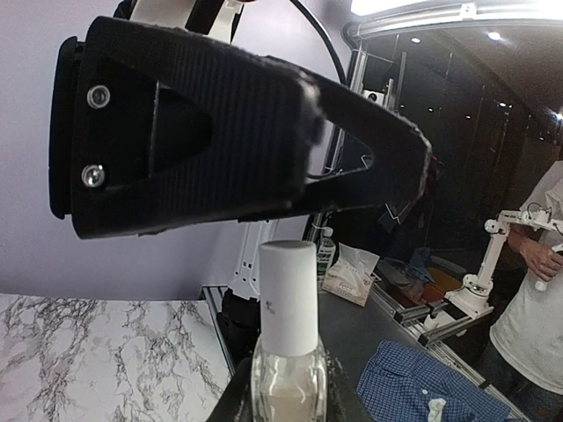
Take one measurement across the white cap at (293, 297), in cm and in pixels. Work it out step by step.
Real span: about 1.5 cm
Edge pixels: (261, 299), (317, 297)
Span in pixels = sqrt((317 - 261)^2 + (299 - 297)^2) = 56 px
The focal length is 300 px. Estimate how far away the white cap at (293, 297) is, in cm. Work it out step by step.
Depth = focal length * real span / span in pixels = 300 * 1.5 / 56 = 8.0 cm
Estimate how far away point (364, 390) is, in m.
0.513
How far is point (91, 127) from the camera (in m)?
0.064
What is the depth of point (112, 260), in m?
0.629
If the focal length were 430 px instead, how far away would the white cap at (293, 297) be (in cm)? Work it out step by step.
Depth = focal length * real span / span in pixels = 430 * 1.5 / 56 = 11.5 cm
